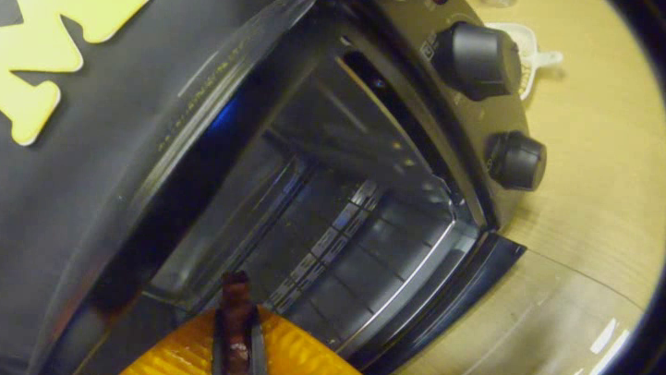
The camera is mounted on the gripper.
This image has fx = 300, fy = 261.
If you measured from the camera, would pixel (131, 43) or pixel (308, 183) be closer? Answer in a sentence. Pixel (308, 183) is in front.
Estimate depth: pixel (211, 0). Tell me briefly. Estimated at 386 mm.
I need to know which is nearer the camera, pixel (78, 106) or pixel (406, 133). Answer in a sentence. Pixel (406, 133) is closer.
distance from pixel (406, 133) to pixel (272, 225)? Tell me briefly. 181 mm or so.
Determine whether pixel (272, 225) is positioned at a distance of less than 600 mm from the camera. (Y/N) Y
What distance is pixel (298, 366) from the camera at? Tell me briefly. Close to 85 mm.
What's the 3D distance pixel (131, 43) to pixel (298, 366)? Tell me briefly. Roughly 514 mm.
